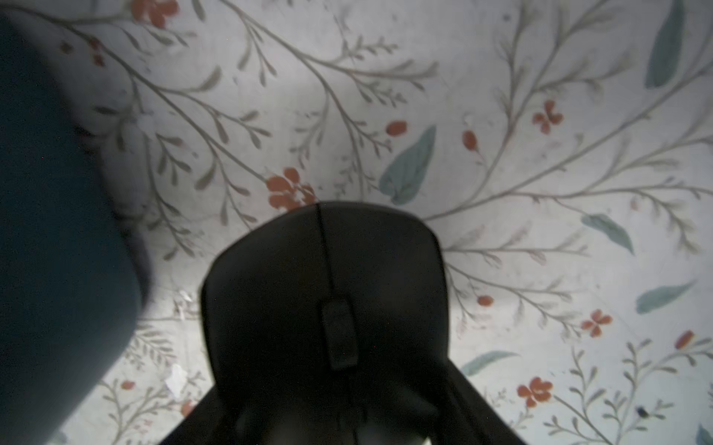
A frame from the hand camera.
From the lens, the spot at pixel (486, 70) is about 9.7 centimetres away.
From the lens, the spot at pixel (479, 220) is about 11.2 centimetres away.
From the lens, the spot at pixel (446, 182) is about 10.7 centimetres away.
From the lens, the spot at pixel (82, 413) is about 12.4 centimetres away.
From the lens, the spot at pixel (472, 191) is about 10.8 centimetres away.
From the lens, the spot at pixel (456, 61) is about 9.6 centimetres away.
